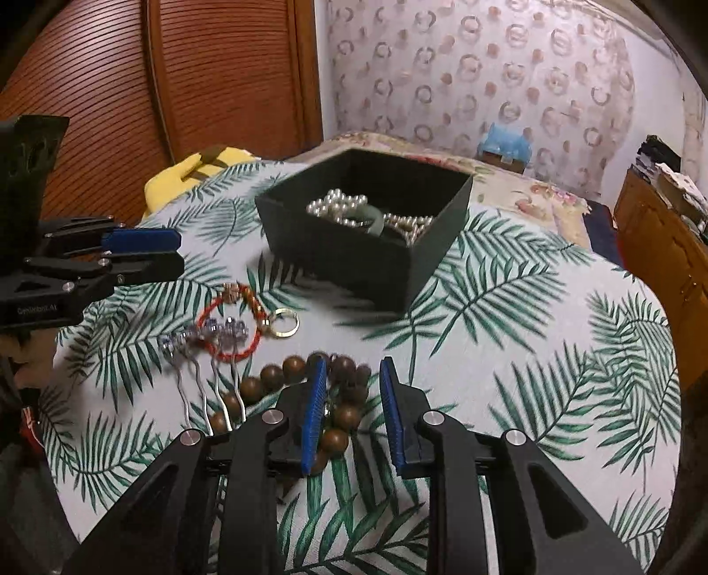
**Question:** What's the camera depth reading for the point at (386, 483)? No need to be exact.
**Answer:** 11 cm.

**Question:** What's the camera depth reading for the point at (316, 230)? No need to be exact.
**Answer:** 17 cm.

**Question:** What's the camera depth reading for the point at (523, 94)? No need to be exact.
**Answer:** 116 cm.

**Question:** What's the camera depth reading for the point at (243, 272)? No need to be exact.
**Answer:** 21 cm.

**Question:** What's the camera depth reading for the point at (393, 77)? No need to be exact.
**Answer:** 151 cm.

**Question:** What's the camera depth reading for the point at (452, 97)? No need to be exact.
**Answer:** 144 cm.

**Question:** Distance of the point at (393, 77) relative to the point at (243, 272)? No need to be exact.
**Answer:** 211 cm.

